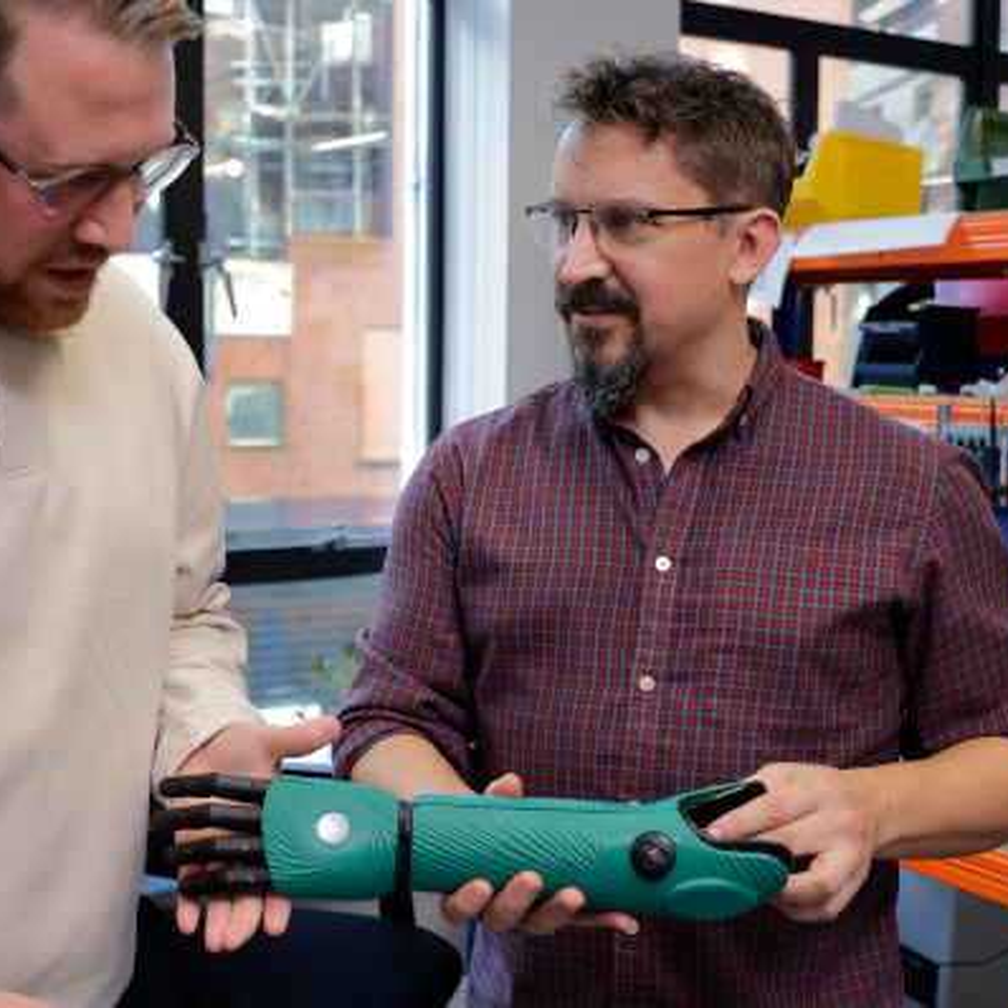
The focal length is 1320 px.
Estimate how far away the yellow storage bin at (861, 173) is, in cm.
231.1
